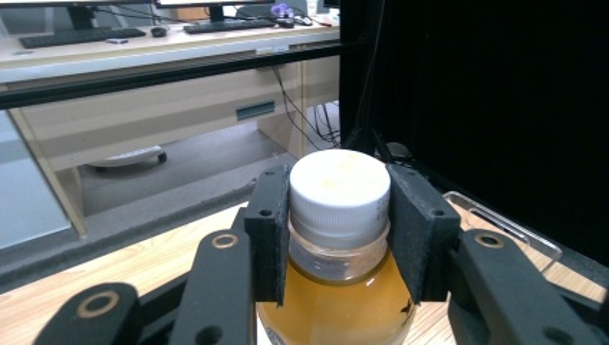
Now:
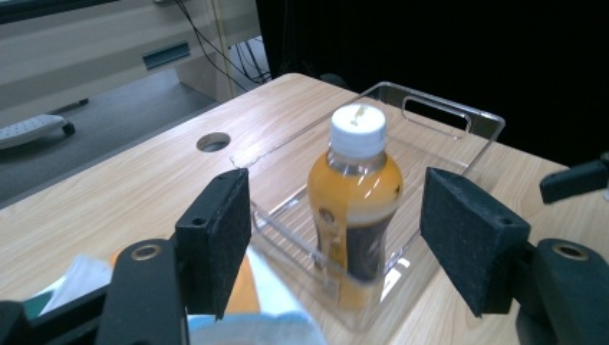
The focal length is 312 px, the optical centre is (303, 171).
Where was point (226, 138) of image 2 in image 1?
hidden
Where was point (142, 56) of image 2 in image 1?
[236, 109]
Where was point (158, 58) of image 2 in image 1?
[248, 111]
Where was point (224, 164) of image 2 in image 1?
hidden
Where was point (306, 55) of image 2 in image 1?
[377, 124]
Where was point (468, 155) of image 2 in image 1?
hidden
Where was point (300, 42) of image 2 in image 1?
[374, 113]
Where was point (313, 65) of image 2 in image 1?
[382, 135]
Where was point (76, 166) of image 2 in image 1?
[163, 190]
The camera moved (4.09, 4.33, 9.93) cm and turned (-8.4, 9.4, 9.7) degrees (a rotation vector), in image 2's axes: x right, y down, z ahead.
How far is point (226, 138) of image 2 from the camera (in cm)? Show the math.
In image 1: hidden, so can't triangulate
Depth ≈ 46.3 cm
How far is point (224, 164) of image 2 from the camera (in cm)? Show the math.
In image 1: hidden, so can't triangulate
Depth ≈ 41.6 cm
